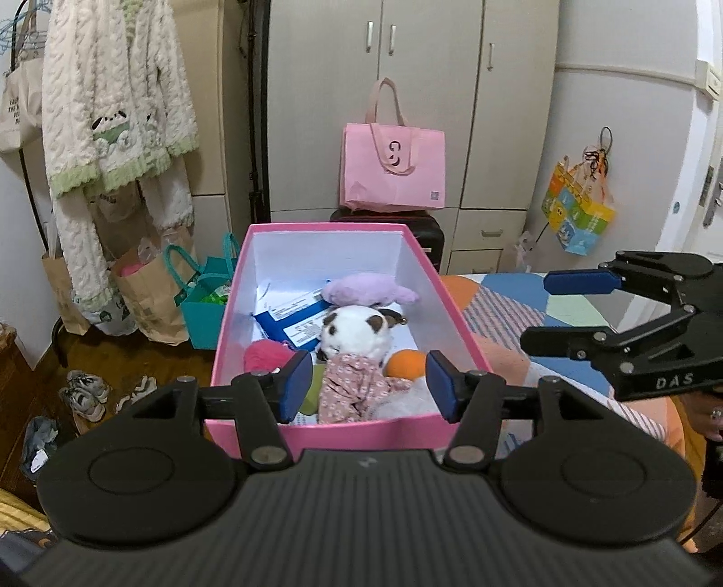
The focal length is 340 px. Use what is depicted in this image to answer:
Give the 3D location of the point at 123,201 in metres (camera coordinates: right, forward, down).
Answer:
(-0.923, 1.019, -0.295)

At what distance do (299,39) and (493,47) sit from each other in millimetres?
660

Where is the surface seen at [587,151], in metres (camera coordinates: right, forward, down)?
(0.729, 0.874, -0.416)

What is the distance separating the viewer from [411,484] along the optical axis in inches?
1.95

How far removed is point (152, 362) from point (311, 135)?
40.88 inches

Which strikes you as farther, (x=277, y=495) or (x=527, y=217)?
(x=527, y=217)

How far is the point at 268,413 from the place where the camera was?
0.262 feet

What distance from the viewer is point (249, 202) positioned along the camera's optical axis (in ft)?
4.37

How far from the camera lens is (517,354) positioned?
0.41 meters

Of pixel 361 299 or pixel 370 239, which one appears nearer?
pixel 361 299

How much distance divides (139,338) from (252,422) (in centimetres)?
148.2

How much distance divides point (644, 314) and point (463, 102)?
3.084ft

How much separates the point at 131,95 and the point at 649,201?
1452mm

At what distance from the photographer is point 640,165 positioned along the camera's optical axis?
70.3 cm

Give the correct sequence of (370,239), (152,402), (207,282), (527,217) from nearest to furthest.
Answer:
(152,402) < (370,239) < (207,282) < (527,217)

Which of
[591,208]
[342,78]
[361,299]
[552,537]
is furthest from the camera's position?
[342,78]

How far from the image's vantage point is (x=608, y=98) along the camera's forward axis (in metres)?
0.78

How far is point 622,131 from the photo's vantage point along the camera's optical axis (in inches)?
29.57

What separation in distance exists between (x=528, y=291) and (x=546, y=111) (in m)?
0.98

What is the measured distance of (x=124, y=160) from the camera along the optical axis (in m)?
0.66

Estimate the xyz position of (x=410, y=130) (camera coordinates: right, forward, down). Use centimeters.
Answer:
(14.1, 98.7, -46.8)

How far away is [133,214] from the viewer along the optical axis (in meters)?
1.08

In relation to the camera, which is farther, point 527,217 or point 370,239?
point 527,217
